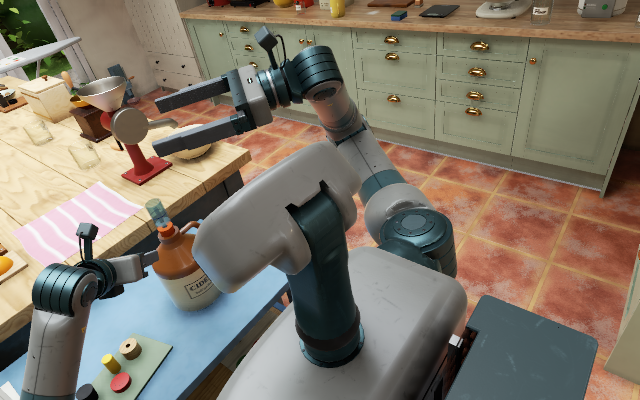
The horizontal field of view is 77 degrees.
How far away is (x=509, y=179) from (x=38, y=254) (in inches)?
95.60

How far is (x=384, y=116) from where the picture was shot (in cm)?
287.9

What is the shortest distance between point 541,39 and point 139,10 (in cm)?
370.1

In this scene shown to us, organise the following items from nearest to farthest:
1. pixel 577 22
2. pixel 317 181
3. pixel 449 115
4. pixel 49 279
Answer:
pixel 317 181, pixel 49 279, pixel 577 22, pixel 449 115

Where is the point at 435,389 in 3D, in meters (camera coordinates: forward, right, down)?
(0.341, 0.098, 0.161)

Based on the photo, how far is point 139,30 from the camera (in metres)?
4.227

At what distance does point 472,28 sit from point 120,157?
72.16 inches

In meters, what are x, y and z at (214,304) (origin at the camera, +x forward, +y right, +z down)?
(1.054, -0.276, 0.274)

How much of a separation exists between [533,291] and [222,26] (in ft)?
9.848

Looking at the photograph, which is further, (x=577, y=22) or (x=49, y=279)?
(x=577, y=22)

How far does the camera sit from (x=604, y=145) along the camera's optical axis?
209.9cm

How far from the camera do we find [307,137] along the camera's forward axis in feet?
10.903

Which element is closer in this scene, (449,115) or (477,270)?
(477,270)

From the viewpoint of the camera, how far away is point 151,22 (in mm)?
4011

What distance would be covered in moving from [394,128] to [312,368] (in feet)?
8.599

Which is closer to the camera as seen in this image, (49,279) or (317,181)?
(317,181)

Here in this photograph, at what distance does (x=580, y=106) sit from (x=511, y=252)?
2.727 feet

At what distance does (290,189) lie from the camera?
298 mm

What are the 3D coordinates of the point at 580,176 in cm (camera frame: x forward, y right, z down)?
(233.2, 150.9, -13.6)

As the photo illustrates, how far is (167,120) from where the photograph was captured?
135.5cm

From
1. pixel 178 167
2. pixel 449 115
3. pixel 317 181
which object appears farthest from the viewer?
pixel 449 115

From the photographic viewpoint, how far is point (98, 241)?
3.802ft

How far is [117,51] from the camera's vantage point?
4.334 meters
